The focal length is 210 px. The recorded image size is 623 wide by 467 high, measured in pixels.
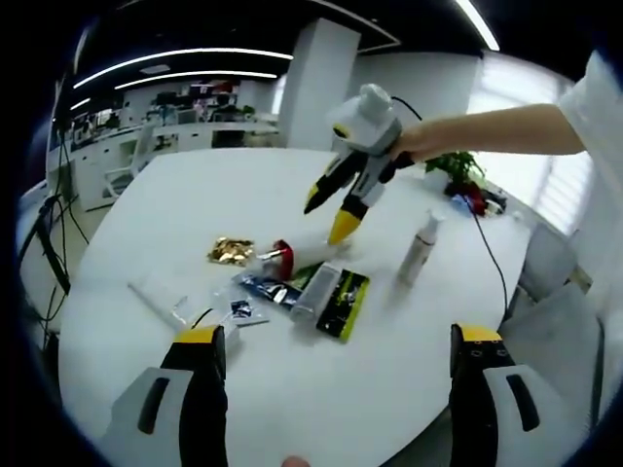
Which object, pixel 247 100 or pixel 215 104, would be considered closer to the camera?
pixel 215 104

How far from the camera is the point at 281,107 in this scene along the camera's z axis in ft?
8.232

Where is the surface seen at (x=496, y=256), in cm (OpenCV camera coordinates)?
(52.8, 5.2, 50.2)

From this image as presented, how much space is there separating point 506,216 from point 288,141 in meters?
2.658

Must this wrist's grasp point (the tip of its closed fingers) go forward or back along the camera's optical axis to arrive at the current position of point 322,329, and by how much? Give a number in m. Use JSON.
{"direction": "forward", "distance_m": 0.086}

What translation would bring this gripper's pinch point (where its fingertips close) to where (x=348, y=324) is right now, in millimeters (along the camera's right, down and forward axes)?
(23, 48, 102)

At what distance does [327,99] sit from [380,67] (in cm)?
120.4

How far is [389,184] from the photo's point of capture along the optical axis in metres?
0.837

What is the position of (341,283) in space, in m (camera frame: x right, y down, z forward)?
(0.014, 0.060, 0.280)

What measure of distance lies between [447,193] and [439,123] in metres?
0.944

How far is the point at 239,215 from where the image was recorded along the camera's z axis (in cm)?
37.8

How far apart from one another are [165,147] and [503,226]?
5.574 meters

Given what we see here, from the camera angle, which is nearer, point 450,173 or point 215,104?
point 450,173

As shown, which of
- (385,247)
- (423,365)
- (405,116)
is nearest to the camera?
(423,365)

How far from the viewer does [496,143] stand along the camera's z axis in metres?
0.186

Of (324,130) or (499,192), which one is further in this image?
(324,130)

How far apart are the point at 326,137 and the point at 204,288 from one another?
3004 mm

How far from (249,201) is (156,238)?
0.226 meters

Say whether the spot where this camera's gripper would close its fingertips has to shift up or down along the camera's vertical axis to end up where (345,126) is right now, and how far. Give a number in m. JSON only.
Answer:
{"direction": "up", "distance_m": 0.181}

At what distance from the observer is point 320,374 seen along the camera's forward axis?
0.558ft

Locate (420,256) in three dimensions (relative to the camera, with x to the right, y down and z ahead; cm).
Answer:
(12.8, 2.3, 27.8)

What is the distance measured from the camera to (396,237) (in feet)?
1.435

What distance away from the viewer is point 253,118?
4163mm

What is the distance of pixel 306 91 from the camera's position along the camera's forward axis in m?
2.162

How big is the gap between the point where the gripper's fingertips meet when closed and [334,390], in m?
0.097

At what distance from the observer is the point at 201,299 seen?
0.671ft

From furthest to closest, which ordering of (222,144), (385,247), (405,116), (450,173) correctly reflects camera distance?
(222,144), (405,116), (450,173), (385,247)
